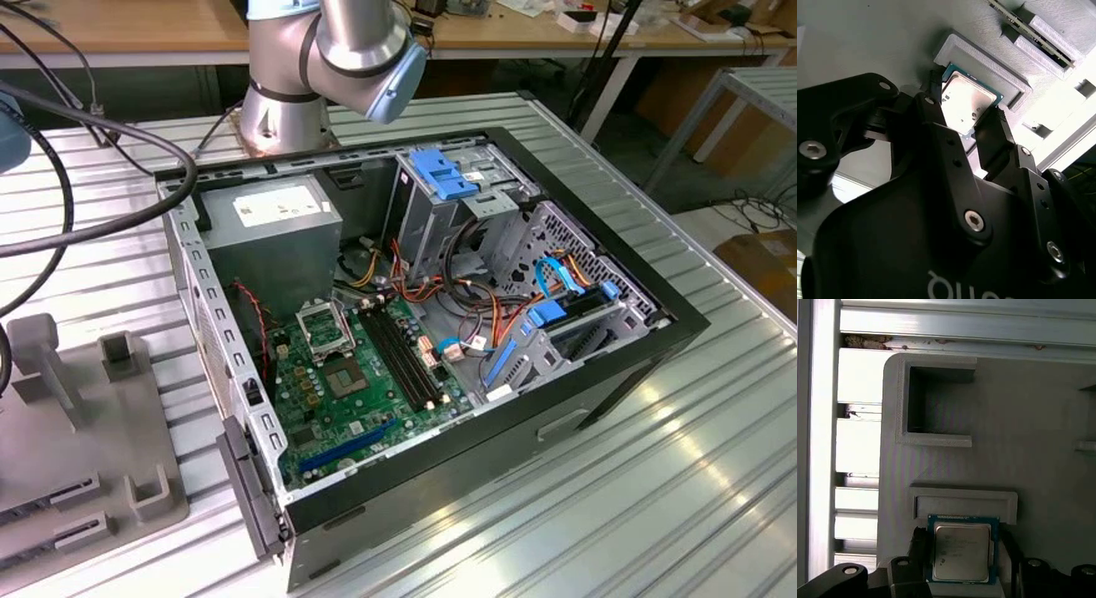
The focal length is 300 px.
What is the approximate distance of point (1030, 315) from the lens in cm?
16.8

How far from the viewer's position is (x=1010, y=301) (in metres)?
0.167

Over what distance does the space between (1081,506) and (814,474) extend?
6.10 inches

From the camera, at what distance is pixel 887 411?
164mm

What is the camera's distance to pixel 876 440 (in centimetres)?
17.2

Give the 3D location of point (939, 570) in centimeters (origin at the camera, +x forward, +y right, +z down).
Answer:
(15.6, -0.4, 6.4)

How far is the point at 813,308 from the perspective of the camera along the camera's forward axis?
168 mm

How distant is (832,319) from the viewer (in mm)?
167

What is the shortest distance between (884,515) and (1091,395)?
13.3cm

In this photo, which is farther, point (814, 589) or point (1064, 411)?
point (1064, 411)

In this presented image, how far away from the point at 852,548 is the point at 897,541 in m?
0.032

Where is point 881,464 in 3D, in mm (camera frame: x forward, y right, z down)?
(165, -36, 9)

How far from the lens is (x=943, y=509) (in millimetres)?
158

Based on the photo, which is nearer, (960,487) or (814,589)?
(814,589)

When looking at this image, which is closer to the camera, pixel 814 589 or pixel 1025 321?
pixel 814 589

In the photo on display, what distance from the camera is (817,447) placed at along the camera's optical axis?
173 millimetres

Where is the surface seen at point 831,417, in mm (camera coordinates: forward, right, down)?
(172, -66, -18)

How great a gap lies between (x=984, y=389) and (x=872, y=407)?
2.55 inches

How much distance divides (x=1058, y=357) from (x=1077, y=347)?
12mm

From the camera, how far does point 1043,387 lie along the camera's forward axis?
16.2cm

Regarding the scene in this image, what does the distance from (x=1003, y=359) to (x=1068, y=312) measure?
0.049m
